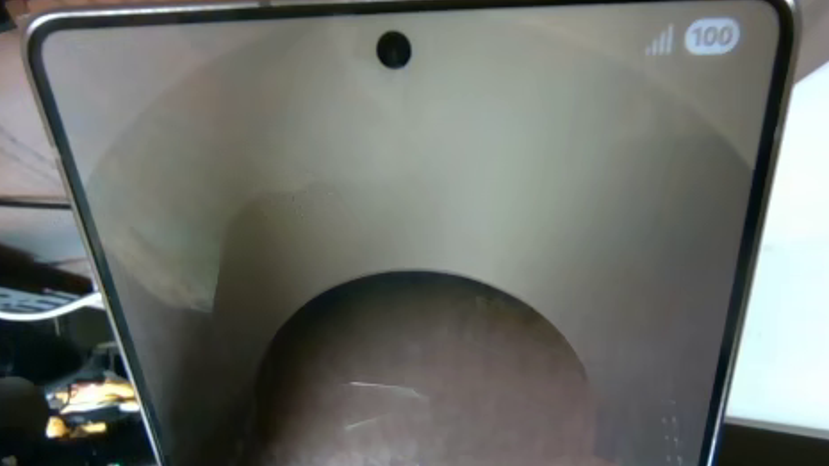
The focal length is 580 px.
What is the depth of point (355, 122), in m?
0.066
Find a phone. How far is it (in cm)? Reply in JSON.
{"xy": [418, 195], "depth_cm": 6.9}
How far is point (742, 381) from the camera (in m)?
0.785
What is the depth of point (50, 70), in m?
0.065
